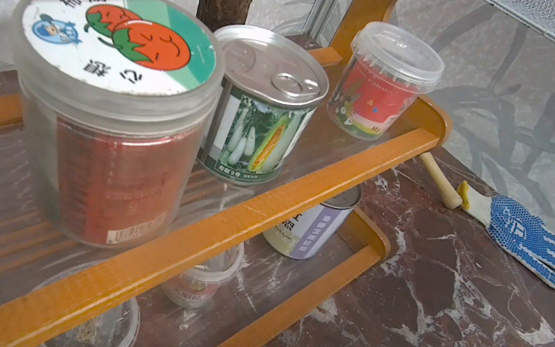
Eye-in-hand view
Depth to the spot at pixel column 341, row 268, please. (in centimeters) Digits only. 41
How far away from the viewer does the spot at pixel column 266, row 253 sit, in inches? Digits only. 15
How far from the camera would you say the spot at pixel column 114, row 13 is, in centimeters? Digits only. 14
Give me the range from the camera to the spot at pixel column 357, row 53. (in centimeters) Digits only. 30
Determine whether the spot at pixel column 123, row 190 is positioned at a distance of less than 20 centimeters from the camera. yes
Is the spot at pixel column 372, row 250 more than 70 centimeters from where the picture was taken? no
